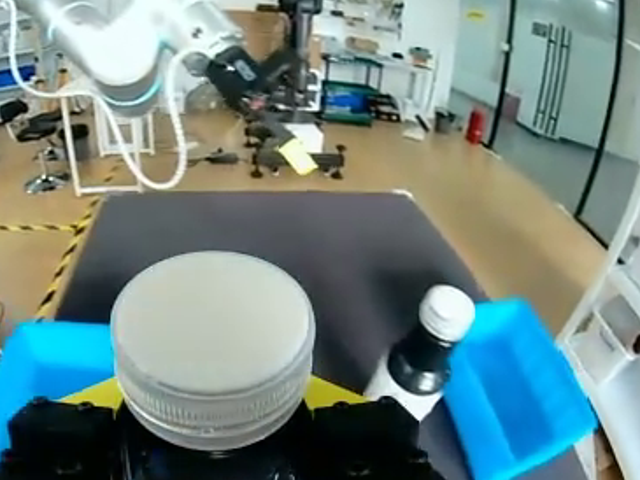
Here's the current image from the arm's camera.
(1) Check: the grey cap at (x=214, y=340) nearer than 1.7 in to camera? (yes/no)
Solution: No.
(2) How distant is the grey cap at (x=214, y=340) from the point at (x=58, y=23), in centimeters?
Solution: 66.3 cm.
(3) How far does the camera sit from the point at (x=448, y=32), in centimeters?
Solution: 442.2 cm.
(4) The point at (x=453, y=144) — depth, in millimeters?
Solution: 4023 mm.
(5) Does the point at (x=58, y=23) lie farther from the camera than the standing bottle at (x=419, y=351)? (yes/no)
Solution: Yes.
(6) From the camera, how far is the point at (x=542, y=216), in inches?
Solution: 113.9 in.
